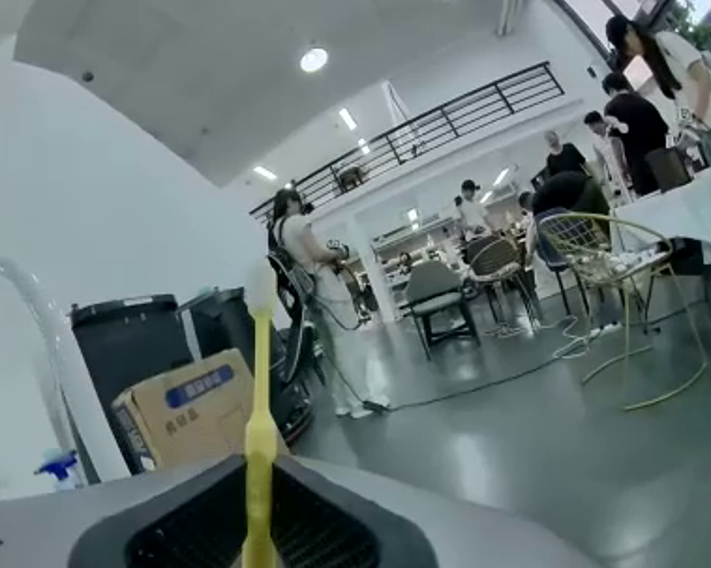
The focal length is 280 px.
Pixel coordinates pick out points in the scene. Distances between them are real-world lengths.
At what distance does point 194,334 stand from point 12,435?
4.000 ft

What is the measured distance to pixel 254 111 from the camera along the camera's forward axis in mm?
5316

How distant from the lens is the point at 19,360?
350 millimetres

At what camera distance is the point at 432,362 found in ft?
8.021

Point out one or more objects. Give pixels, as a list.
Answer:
- toothbrush [256, 409]

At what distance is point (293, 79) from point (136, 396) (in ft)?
20.352

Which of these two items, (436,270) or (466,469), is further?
(436,270)

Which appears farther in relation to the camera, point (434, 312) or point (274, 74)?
point (274, 74)

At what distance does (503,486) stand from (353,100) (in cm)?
684.6

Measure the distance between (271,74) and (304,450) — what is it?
19.883 feet

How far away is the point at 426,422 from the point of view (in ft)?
4.763

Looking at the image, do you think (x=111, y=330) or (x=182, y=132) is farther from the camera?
(x=182, y=132)

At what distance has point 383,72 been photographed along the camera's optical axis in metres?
5.495

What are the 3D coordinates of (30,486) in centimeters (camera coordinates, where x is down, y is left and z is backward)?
(45.6, 69.3, -25.9)

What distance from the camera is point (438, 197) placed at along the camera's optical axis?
19.359 feet

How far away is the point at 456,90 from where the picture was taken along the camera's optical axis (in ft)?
17.207

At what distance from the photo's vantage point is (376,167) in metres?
5.585

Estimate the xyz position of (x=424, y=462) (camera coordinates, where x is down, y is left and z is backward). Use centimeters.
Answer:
(72.8, -33.1, -109.8)
